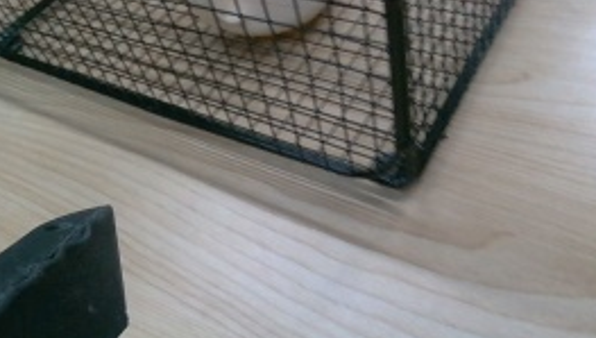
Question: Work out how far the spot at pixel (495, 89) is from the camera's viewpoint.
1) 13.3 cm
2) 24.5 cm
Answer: 2)

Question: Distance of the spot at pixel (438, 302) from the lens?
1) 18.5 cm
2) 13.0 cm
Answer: 1)

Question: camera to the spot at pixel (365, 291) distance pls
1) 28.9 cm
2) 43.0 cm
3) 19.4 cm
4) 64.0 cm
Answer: 3)

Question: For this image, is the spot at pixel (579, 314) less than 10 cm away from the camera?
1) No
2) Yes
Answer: 1)

